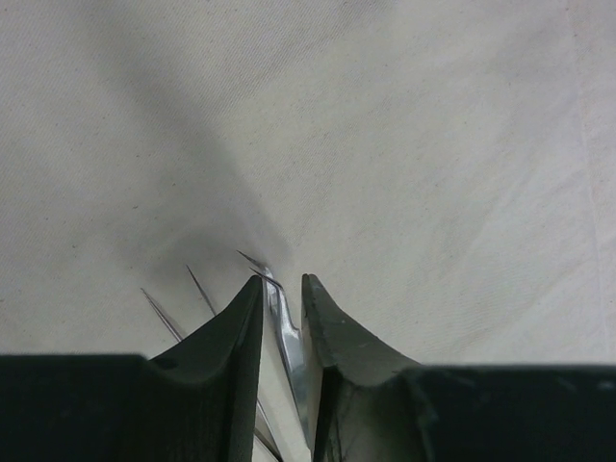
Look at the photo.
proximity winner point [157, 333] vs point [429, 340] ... point [157, 333]
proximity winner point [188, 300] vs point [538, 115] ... point [188, 300]
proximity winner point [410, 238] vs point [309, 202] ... point [309, 202]
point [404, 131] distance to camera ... 16.6 cm
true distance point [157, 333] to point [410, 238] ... 11.1 cm
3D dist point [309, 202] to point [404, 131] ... 4.7 cm
